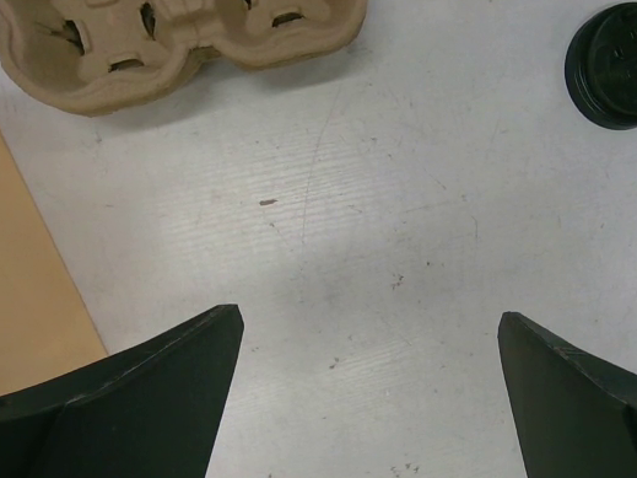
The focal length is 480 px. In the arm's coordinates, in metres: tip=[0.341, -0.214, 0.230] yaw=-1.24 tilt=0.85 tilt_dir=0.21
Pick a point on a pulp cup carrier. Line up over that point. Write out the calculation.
Pulp cup carrier: at (179, 20)
Spot straight below the gripper: (343, 274)
Gap right in the picture ≈ -0.098 m
Gap up in the picture ≈ 0.152 m
Picture right, in the arm's axes = (cos(yaw), sin(yaw)) = (cos(-1.24), sin(-1.24)) = (0.325, -0.946)
Picture up, in the arm's axes = (-sin(yaw), cos(yaw)) = (0.946, 0.325)
Move = gap right × picture right + gap up × picture up = -0.098 × (0.325, -0.946) + 0.152 × (0.946, 0.325) = (0.112, 0.142) m
New position = tip + move = (0.341, -0.214) + (0.112, 0.142) = (0.453, -0.072) m
Length of the move = √(0.112² + 0.142²) = 0.181 m
Lined up before the move (within 0.02 m)? 0.181 ≥ 0.02, so no
